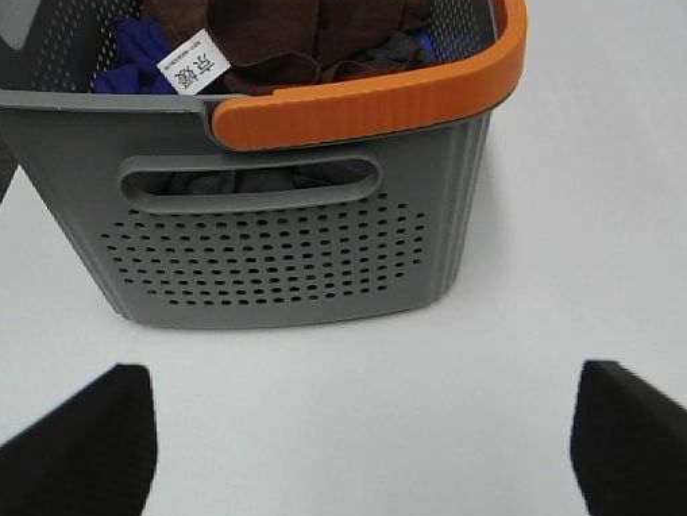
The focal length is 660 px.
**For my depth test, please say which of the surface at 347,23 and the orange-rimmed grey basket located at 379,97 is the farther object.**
the surface at 347,23

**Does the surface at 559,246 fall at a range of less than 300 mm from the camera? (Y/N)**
N

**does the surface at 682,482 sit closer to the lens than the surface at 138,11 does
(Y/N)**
Y

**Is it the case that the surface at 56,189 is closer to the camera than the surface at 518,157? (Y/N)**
Y

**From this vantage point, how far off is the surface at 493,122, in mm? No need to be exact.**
544 mm

